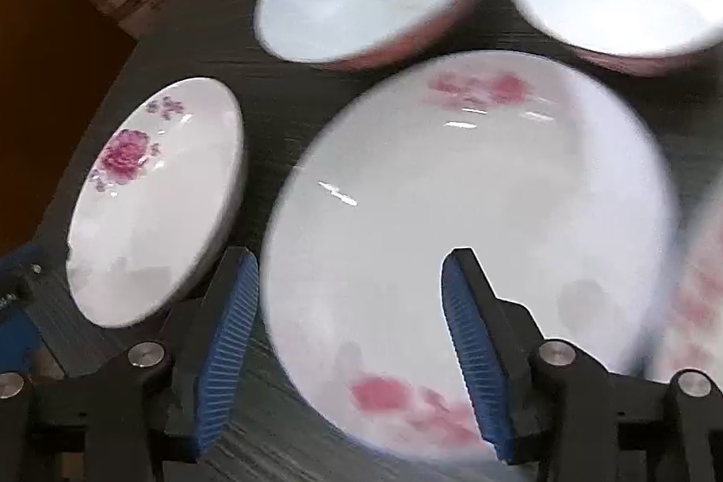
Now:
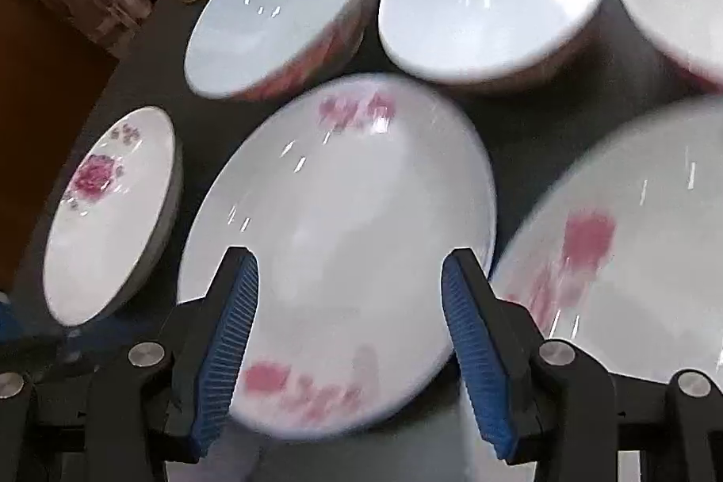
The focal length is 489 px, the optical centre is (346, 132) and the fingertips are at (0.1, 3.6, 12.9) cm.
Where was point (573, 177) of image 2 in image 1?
out of view
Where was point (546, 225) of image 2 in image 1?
[713, 217]
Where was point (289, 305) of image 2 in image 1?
[406, 309]
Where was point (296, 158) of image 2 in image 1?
[405, 139]
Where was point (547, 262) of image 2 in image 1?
[712, 254]
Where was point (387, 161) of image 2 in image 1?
[522, 146]
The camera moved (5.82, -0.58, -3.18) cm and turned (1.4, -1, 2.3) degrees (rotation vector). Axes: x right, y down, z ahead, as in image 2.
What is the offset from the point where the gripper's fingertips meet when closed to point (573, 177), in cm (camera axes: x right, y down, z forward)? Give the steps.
Match in image 1: out of view, so can't triangulate
Depth ≈ 15.1 cm
Right of the camera ≈ 7.6 cm
Down from the camera ≈ 1.5 cm
Offset = (right, down, depth) - fingertips = (7.6, 1.5, 15.1) - (0.1, 3.6, 12.9) = (7.5, -2.1, 2.2) cm
Would the fingertips close on that exact spot? no
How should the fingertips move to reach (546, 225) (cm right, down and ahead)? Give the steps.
Match in image 1: (713, 217)
Lens distortion: too large to triangulate
Depth ≈ 15.2 cm
Right of the camera ≈ 6.7 cm
Down from the camera ≈ 3.1 cm
Offset = (right, down, depth) - fingertips = (6.7, 3.1, 15.2) - (0.1, 3.6, 12.9) = (6.6, -0.5, 2.3) cm
Would the fingertips close on that exact spot? no
